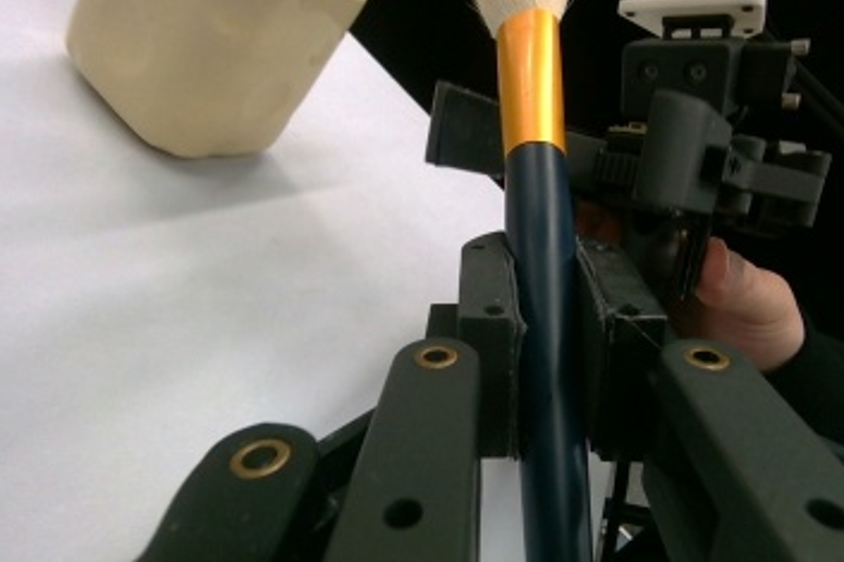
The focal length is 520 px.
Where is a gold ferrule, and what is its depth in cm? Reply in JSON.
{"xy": [529, 63], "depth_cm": 11.0}
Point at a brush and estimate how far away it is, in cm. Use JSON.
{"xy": [522, 10], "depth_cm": 12.0}
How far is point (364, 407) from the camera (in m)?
0.232
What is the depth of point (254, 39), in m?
0.220
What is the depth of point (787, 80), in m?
0.186
